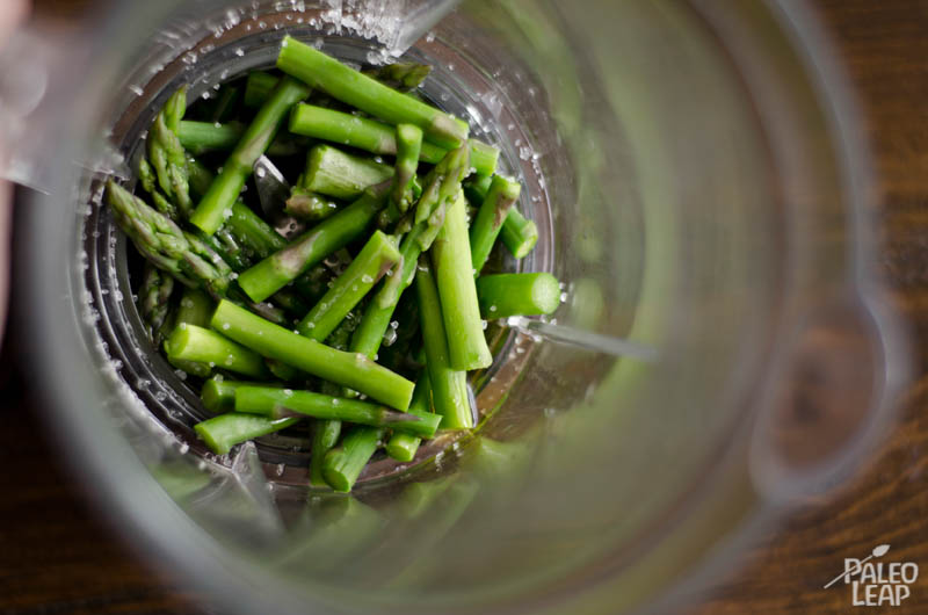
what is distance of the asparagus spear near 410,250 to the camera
23.3 cm
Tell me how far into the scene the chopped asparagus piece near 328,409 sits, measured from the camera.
23.3 cm
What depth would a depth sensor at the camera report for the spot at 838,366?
21.3 cm
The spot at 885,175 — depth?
29.1 cm
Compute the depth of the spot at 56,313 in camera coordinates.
19.0 cm
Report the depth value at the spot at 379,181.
23.7 cm
